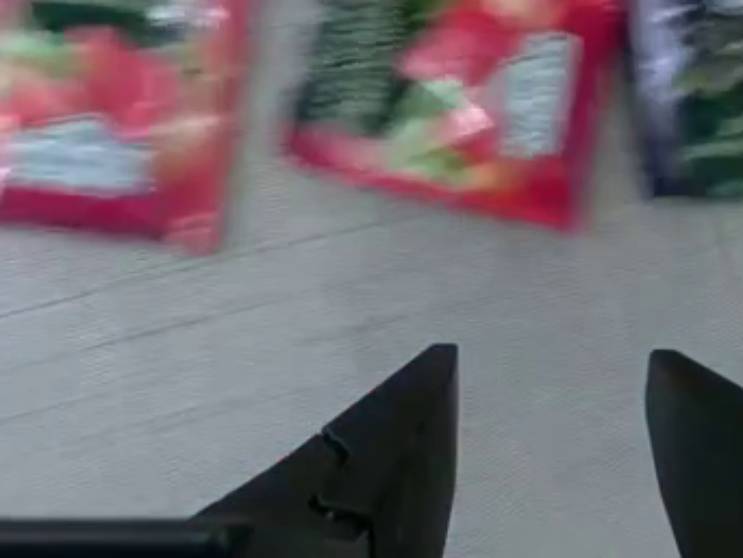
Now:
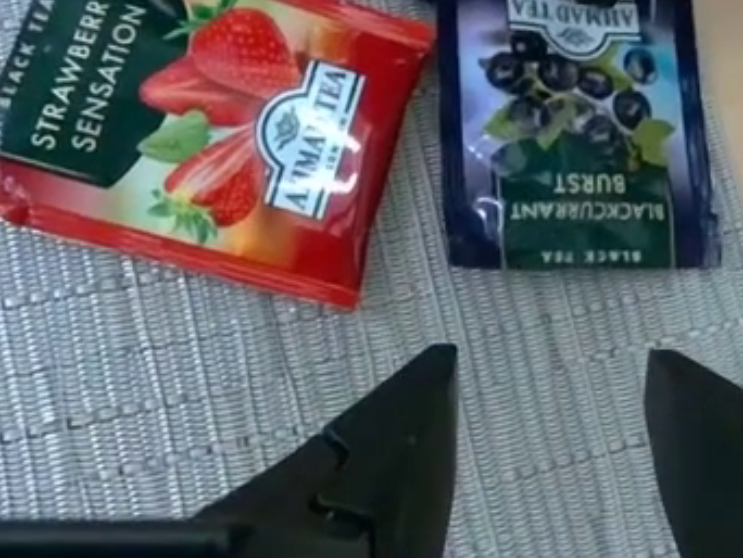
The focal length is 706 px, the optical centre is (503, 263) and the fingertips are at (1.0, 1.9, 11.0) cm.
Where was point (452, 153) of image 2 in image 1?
[642, 101]
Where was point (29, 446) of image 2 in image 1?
[328, 342]
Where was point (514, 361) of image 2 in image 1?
[701, 275]
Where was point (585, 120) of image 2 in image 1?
out of view
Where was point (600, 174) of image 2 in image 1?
out of view
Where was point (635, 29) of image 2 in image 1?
out of view
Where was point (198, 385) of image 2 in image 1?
[453, 294]
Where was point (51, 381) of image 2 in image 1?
[345, 294]
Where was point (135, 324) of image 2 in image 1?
[407, 248]
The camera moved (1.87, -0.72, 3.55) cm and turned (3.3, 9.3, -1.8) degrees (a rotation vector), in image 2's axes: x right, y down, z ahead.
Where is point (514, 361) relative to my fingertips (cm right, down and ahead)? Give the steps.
In image 1: (701, 275)
Lens distortion: small
Corrected for the turn = (701, 275) rotated by (-3.3, -9.3, 1.8) degrees = (581, 319)
Shift in x = 581 − 514 = 67 px
Pixels from centre = 581 − 503 = 78 px
Depth = (focal length × move right − pixels from centre × move ahead) ÷ shift = (706 × 1.87 − 78 × 3.55) ÷ 67 = (1320.22 − 276.9) ÷ 67 = 1043.32 ÷ 67 = 15.6 cm
Right of the camera = (x − centre x) × depth ÷ focal length = (514 − 503) × 15.6 ÷ 706 = 0.2 cm
Down from the camera = (y − centre y) × depth ÷ focal length = (361 − 263) × 15.6 ÷ 706 = 2.2 cm
From the fingertips = (right, down, depth) − fingertips = (0.2, 2.2, 15.6) − (1.0, 1.9, 11.0) = (-0.8, 0.3, 4.6) cm
Is that point where the fingertips would close? no
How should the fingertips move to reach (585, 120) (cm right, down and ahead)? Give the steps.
In image 1: out of view, so can't triangulate
Depth ≈ 15.7 cm
Right of the camera = (x − centre x) × depth ÷ focal length = (585 − 503) × 15.7 ÷ 706 = 1.8 cm
Down from the camera = (y − centre y) × depth ÷ focal length = (120 − 263) × 15.7 ÷ 706 = -3.2 cm
From the fingertips = (right, down, depth) − fingertips = (1.8, -3.2, 15.7) − (1.0, 1.9, 11.0) = (0.8, -5.1, 4.7) cm
Is that point where the fingertips would close? no
